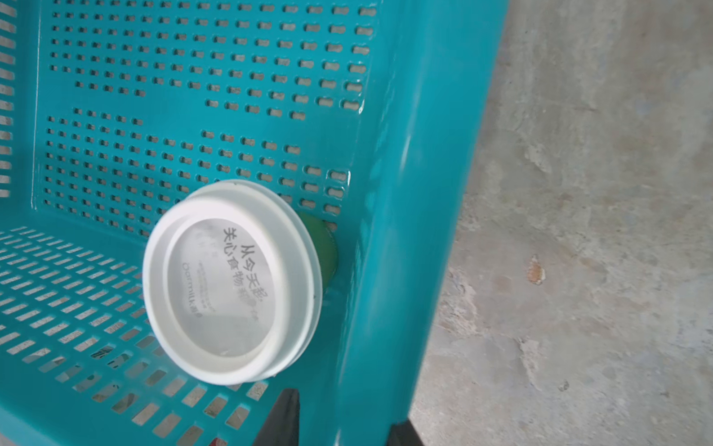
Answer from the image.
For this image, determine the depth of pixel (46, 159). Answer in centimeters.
Roughly 24.6 centimeters from the viewpoint.
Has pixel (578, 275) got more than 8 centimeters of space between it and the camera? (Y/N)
Y
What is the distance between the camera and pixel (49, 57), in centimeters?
23.3 centimeters from the camera.
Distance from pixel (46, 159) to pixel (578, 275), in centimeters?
I'd say 39.7 centimeters.
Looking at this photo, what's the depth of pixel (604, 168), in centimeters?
I'd say 14.8 centimeters.
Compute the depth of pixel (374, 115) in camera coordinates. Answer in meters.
Approximately 0.165 meters.
